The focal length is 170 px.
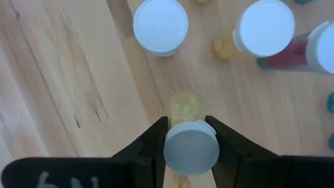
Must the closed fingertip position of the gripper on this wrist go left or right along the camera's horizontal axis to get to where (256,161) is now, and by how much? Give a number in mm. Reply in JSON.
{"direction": "right", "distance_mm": 17}

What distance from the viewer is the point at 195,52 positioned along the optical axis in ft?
0.461

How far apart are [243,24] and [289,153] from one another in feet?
0.446

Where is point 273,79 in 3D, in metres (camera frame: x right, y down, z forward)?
(0.089, -0.013, 0.143)

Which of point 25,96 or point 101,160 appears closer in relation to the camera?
point 101,160

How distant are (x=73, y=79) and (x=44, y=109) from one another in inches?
2.05

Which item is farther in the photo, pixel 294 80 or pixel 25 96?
pixel 25 96

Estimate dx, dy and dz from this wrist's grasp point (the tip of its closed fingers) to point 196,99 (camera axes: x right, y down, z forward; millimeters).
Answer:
(13, -15, 37)

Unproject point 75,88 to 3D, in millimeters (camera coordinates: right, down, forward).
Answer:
(-107, -8, 193)

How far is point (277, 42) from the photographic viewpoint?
0.079 metres

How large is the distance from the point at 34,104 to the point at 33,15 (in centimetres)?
9.9

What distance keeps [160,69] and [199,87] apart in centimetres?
3.6

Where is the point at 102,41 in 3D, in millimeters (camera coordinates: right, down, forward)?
(-73, -59, 185)

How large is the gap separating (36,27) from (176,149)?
20.9 cm

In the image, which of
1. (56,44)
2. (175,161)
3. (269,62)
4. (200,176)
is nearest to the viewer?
(175,161)

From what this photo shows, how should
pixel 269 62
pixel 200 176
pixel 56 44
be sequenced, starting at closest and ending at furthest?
1. pixel 269 62
2. pixel 200 176
3. pixel 56 44

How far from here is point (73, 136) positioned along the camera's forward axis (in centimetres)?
20.2

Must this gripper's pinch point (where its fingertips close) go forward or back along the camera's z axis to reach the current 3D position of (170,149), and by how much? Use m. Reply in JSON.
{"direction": "back", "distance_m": 0.031}

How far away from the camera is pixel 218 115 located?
0.149 meters

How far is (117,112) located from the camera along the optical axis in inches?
7.73

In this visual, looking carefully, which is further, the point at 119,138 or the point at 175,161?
the point at 119,138

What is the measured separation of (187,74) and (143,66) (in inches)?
2.55

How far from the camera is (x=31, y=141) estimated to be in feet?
0.667

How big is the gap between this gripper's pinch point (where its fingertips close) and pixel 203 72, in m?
0.054

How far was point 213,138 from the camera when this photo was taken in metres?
0.077

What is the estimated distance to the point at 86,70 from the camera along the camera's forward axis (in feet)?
0.623

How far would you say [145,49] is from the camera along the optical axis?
0.278ft
